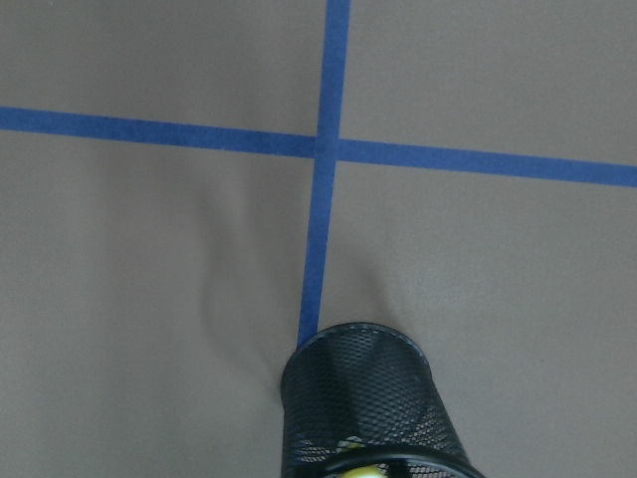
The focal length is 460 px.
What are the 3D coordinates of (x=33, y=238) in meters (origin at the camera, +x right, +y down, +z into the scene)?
(-0.136, -0.001, 0.220)

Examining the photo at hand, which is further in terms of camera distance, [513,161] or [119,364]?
[119,364]

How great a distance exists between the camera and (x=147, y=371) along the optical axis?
246mm

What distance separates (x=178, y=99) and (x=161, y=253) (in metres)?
0.073

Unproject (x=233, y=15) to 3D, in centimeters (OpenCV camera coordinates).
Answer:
(-3.5, -9.4, 19.2)

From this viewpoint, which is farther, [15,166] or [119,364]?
[119,364]

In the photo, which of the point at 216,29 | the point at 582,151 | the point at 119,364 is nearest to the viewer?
the point at 216,29

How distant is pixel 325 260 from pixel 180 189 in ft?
0.252

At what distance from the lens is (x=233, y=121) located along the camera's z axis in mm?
206

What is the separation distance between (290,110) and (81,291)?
13.7 cm

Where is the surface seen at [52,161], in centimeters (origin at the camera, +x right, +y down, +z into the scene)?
(-12.1, -3.6, 20.9)

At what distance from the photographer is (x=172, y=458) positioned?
0.265 meters

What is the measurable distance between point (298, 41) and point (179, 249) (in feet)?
0.361

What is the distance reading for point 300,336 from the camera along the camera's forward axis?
241mm

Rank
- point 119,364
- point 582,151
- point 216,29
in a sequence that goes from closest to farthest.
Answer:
1. point 216,29
2. point 582,151
3. point 119,364

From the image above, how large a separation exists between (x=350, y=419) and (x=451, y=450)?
1.63 inches

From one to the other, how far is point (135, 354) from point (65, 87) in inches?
5.26

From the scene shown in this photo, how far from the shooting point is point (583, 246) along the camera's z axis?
0.229 metres

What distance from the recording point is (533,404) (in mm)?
260

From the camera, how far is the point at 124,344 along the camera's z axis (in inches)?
9.46

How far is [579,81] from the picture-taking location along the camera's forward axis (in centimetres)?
20.4

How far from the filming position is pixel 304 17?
19.3cm

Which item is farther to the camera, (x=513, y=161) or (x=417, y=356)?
(x=417, y=356)
